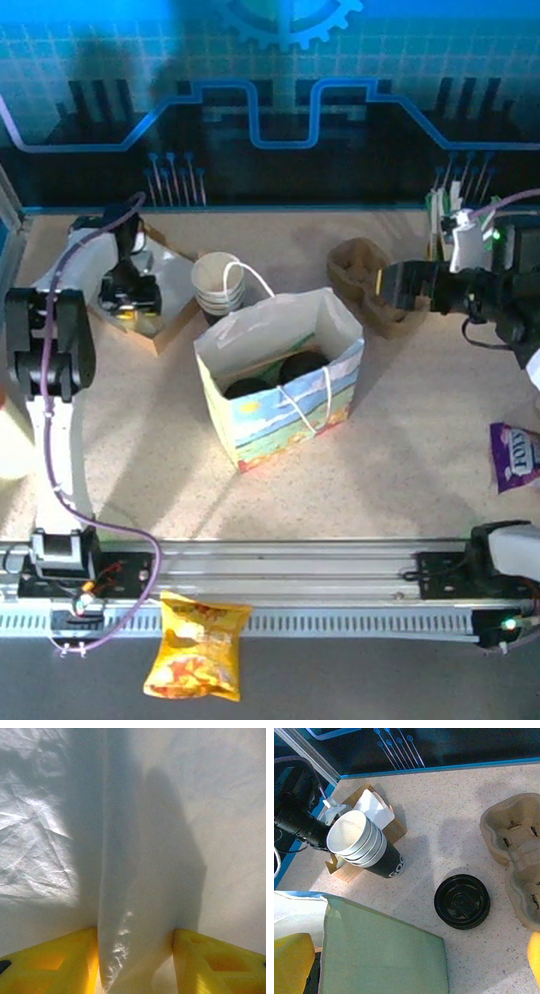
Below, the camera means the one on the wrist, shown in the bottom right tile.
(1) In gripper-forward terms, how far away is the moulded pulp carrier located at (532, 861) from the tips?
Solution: 199 millimetres.
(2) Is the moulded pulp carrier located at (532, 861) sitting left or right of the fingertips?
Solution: Right.
